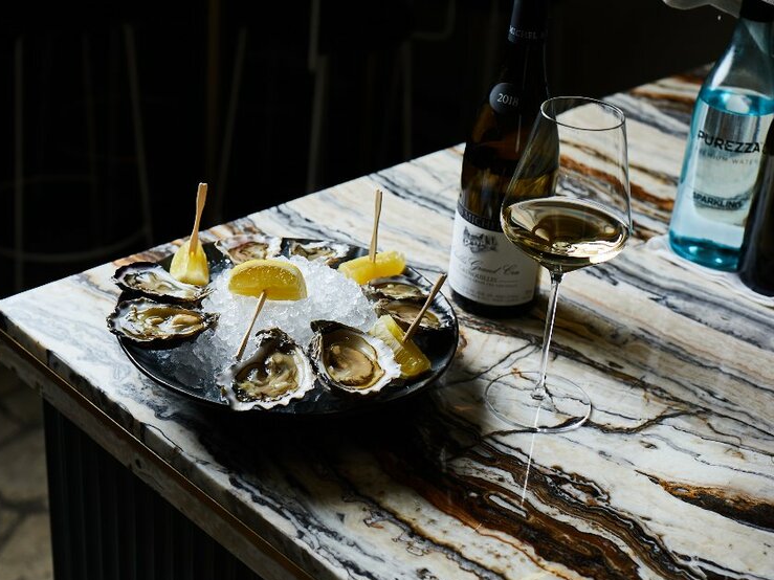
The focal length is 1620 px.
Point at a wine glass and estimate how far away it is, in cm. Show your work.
Position in the image: (561, 238)
Edge pixels: (533, 429), (583, 99)
Size in the image = √((583 − 533)² + (429 − 99)²) = 334 px
True size ≈ 26.2 cm
Depth = focal length × true size ÷ size in the image = 1620 × 26.2 ÷ 334 = 127.1 cm
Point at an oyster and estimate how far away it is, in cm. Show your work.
Position in the image: (156, 321)
Edge pixels: (107, 320), (214, 322)
Size in the image = √((214 − 107)² + (322 − 320)²) = 107 px
True size ≈ 8.5 cm
Depth = focal length × true size ÷ size in the image = 1620 × 8.5 ÷ 107 = 128.7 cm
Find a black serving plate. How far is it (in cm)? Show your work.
Position in the image: (319, 395)
Edge pixels: (134, 363), (455, 351)
Size in the image = √((455 − 134)² + (363 − 351)²) = 321 px
True size ≈ 24.6 cm
Depth = focal length × true size ÷ size in the image = 1620 × 24.6 ÷ 321 = 124.1 cm
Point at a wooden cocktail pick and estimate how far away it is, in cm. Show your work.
Position in the image: (376, 222)
Edge pixels: (372, 263), (378, 188)
Size in the image = √((378 − 372)² + (263 − 188)²) = 75 px
True size ≈ 6.3 cm
Depth = focal length × true size ÷ size in the image = 1620 × 6.3 ÷ 75 = 136.1 cm
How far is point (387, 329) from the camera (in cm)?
126.2
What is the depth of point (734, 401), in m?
1.34
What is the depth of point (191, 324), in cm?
128.8
